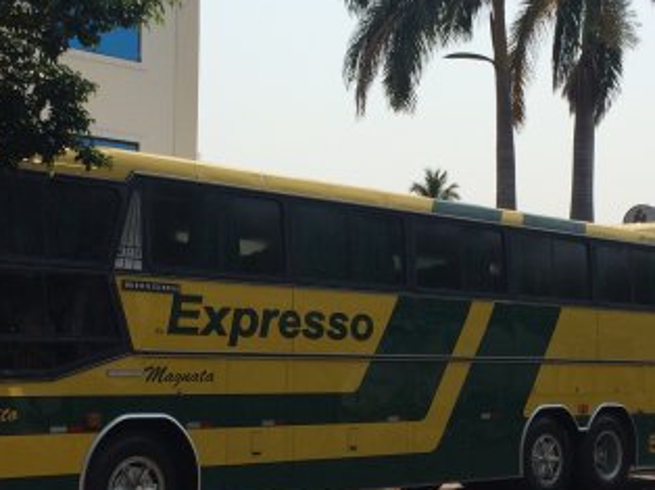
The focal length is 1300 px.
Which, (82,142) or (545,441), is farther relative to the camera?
(545,441)

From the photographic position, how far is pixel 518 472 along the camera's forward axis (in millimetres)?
15441

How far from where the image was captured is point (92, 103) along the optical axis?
71.8 feet

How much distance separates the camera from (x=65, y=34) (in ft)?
35.9

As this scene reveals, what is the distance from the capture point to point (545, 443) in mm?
16067

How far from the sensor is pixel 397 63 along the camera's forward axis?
25.9 meters

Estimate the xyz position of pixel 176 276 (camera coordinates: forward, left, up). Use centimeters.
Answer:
(1217, 139, -29)

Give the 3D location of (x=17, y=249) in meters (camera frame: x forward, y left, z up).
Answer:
(11.16, 2.60, -0.04)

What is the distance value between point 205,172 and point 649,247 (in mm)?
7479

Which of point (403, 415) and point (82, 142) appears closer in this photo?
point (82, 142)

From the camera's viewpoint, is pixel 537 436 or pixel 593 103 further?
pixel 593 103

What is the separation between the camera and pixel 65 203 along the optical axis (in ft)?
37.8

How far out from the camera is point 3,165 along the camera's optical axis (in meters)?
10.9

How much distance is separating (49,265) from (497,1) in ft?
55.7

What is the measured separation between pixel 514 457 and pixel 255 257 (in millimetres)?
4590

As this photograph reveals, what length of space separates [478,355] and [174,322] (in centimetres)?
434

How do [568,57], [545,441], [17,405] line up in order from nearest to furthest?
[17,405] → [545,441] → [568,57]

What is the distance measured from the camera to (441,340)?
14629mm

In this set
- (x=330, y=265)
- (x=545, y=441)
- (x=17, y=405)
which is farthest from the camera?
(x=545, y=441)

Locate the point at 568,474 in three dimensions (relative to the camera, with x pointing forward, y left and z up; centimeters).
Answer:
(1637, -308, -294)

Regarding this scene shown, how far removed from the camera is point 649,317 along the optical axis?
17.3 metres

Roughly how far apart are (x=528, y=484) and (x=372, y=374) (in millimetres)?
3105

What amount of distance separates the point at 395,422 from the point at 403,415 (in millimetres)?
142
